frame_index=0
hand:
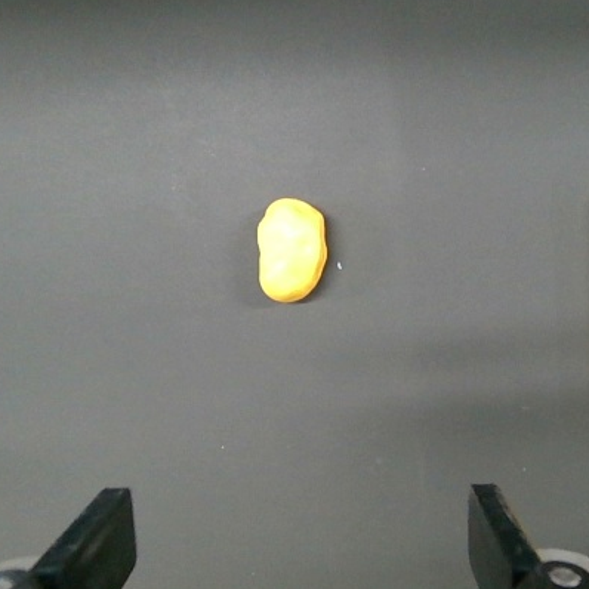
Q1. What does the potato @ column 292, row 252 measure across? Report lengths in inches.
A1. around 2.4 in

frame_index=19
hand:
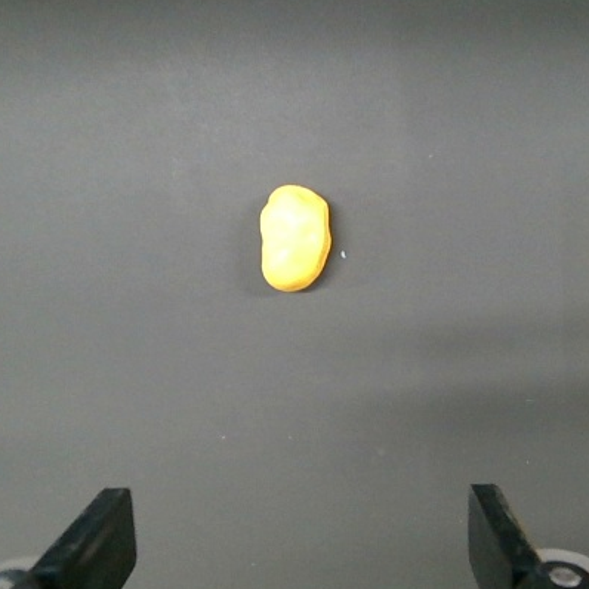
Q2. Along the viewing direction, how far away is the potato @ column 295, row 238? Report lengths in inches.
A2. around 19.2 in

